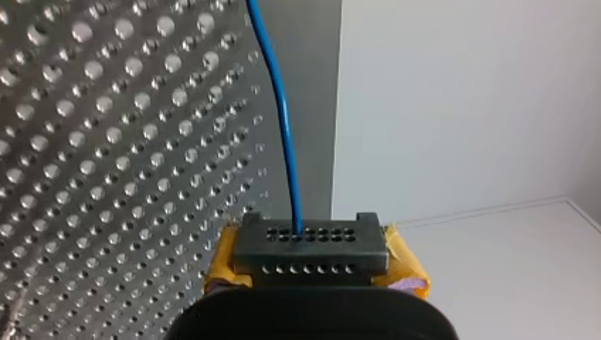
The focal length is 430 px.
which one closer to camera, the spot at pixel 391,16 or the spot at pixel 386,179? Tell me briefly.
Pretty sure it's the spot at pixel 391,16.
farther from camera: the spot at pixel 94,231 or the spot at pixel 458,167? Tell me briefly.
The spot at pixel 458,167 is further away.
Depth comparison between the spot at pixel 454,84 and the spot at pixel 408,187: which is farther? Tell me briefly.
I'd go with the spot at pixel 408,187.
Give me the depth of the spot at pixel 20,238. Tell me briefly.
About 27.8cm from the camera.
